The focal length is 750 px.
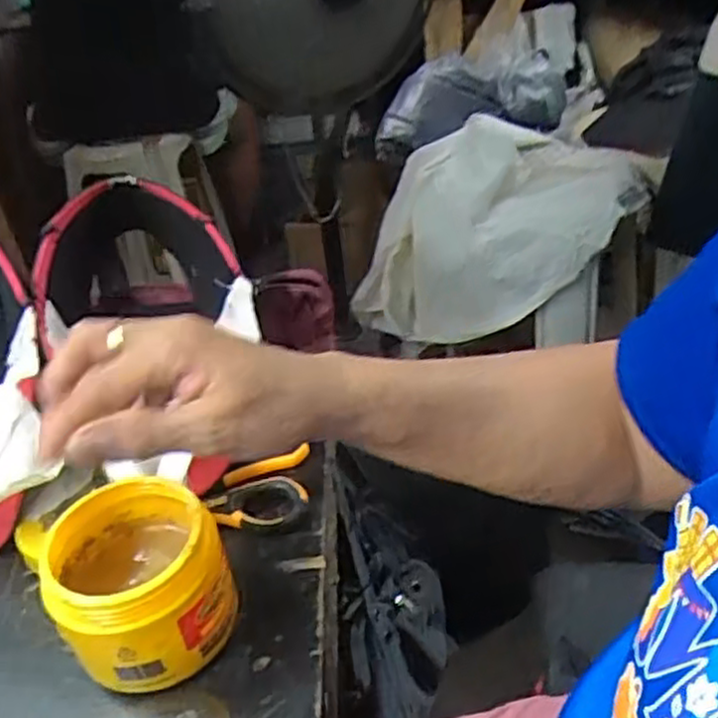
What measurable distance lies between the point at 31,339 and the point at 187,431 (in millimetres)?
248

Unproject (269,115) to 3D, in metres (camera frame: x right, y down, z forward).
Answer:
(-0.216, -0.587, 1.806)

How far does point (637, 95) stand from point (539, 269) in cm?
58.5

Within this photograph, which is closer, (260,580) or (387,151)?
(260,580)

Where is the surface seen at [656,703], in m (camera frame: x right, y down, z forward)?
(0.099, 0.115, 0.250)

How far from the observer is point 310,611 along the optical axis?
1.498 feet

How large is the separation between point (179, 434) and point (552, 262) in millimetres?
851

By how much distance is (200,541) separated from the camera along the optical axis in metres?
0.400

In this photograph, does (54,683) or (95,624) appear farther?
(54,683)

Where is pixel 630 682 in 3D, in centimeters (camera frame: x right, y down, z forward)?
(9.7, 11.6, 26.9)

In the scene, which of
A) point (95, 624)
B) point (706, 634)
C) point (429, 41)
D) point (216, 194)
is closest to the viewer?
point (706, 634)

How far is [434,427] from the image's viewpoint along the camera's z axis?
14.89 inches

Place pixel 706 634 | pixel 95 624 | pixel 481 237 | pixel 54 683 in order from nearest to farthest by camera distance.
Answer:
pixel 706 634, pixel 95 624, pixel 54 683, pixel 481 237

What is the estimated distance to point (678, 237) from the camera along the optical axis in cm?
115.8

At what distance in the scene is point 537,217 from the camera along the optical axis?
1.087 metres

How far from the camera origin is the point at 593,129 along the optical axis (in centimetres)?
131.8

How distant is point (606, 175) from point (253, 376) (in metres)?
0.909

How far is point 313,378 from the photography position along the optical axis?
1.167 ft

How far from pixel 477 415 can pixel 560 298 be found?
79.1cm

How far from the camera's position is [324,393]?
13.80 inches

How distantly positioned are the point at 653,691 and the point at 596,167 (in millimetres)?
992

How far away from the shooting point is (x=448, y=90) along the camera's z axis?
1.403 meters

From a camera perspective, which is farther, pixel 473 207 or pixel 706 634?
pixel 473 207
